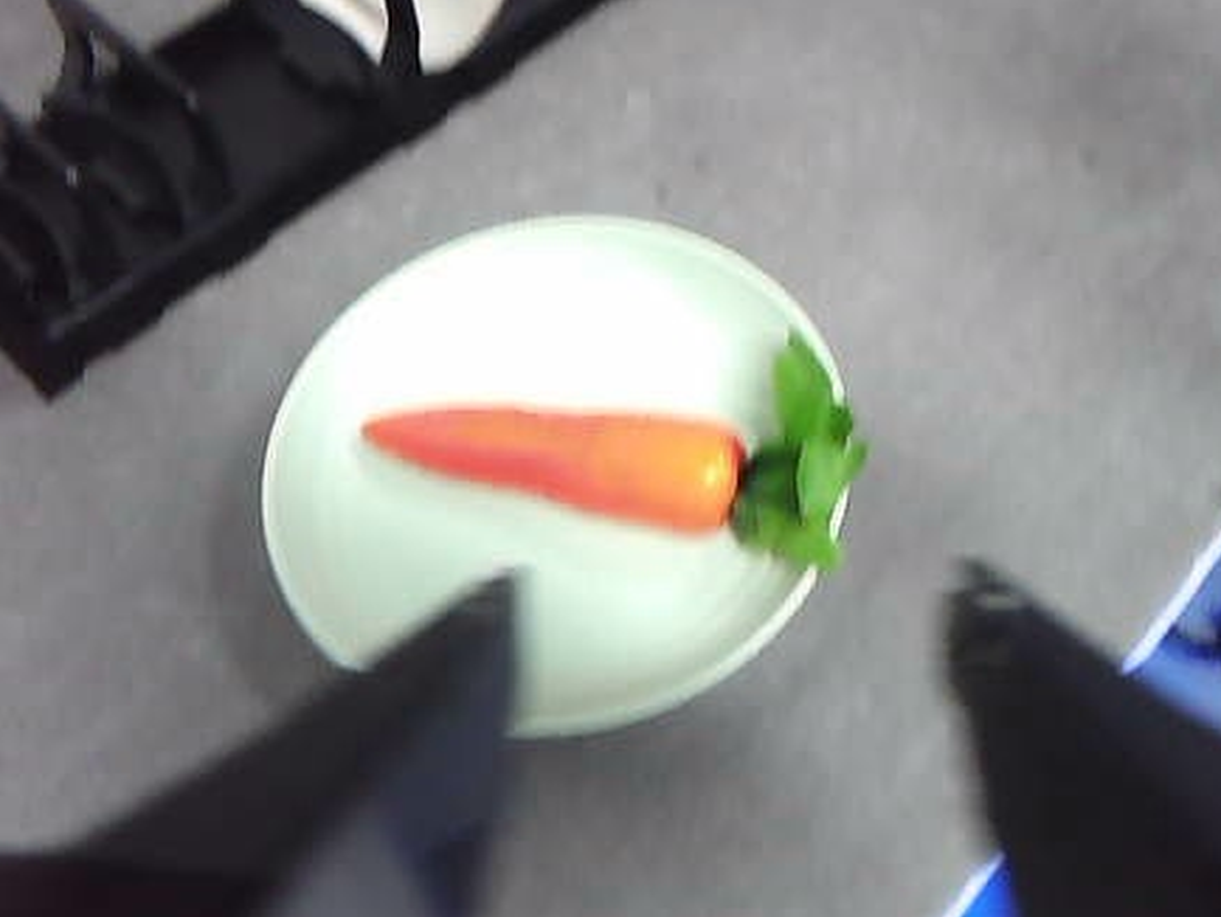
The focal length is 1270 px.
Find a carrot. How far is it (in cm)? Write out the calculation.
Location: (651, 471)
Opposite edges: (365, 437), (737, 481)
Size in the image = √((737 − 365)² + (481 − 437)²) = 375 px
True size ≈ 13.8 cm
Depth = focal length × true size / size in the image = 1270 × 13.8 / 375 = 46.7 cm
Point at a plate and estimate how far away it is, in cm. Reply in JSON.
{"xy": [578, 310], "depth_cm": 50.0}
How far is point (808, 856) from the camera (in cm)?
39.8
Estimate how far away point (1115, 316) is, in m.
0.508
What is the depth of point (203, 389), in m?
0.501
